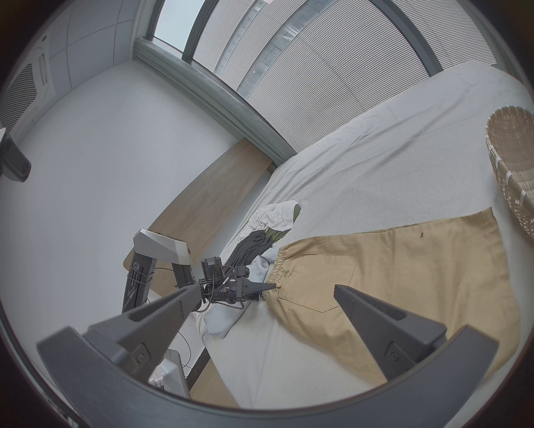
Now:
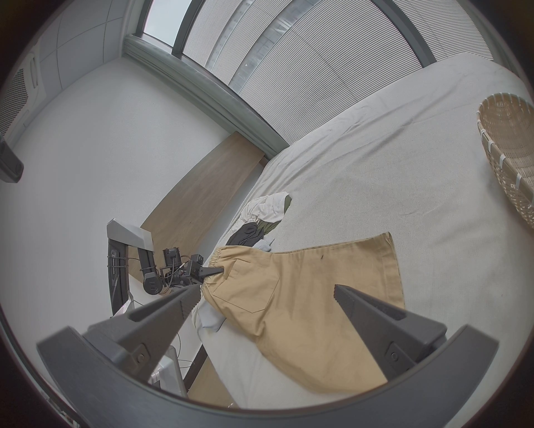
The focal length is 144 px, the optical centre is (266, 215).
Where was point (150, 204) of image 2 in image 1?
[158, 208]
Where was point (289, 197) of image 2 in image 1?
[298, 206]
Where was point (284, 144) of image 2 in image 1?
[291, 152]
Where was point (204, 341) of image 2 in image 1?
[208, 346]
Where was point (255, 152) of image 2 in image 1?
[262, 159]
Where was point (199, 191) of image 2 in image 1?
[207, 197]
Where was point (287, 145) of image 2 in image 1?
[294, 152]
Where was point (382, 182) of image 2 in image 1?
[392, 194]
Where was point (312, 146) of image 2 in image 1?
[321, 154]
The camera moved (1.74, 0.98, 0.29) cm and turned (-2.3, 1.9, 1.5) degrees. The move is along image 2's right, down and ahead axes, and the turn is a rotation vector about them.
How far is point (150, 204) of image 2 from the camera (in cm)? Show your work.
Same point in image 1: (158, 208)
Lens distortion: too large to triangulate
Depth by eye ≈ 83.4 cm
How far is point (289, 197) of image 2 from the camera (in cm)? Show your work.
Same point in image 1: (298, 206)
Lens distortion: small
Without the rotation = (298, 206) rotated by (2.3, -1.9, -1.5) degrees = (293, 199)
Parallax in x = 293 - 289 = 4 px, too small to triangulate
Depth by eye ≈ 56.9 cm
